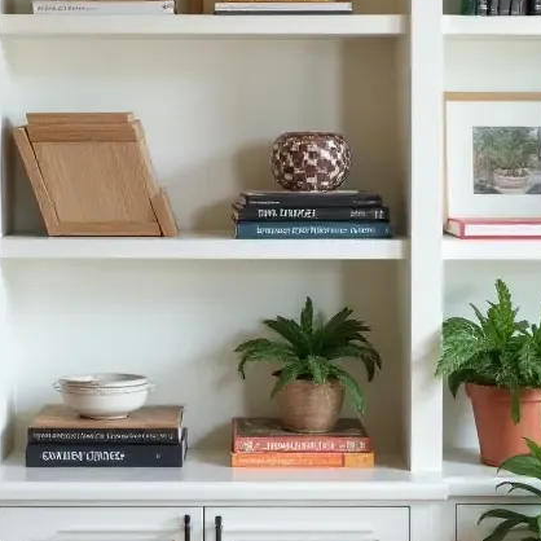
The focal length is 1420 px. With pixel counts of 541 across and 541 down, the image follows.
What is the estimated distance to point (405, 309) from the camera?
3.09 metres

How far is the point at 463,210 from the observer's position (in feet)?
10.7

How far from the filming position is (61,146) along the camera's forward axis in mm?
3047

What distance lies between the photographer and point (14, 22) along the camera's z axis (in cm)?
300

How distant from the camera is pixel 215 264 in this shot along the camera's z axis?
331 centimetres

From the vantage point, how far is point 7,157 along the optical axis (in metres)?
3.17

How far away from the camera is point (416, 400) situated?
3034 millimetres

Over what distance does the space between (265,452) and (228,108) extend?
0.81m

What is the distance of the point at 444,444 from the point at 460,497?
1.03 feet

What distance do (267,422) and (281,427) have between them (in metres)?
0.07

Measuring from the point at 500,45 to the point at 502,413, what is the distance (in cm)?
86

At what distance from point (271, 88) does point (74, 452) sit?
3.12 ft

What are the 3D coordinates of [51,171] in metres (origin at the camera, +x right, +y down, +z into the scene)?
(-0.47, -0.21, 3.06)

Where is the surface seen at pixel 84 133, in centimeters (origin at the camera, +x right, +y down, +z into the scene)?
(-40, -29, 303)

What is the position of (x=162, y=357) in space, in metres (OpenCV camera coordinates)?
(-0.25, 0.20, 3.32)

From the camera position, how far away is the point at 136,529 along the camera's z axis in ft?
9.57

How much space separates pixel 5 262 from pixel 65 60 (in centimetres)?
49

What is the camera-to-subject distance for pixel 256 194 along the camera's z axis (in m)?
3.06
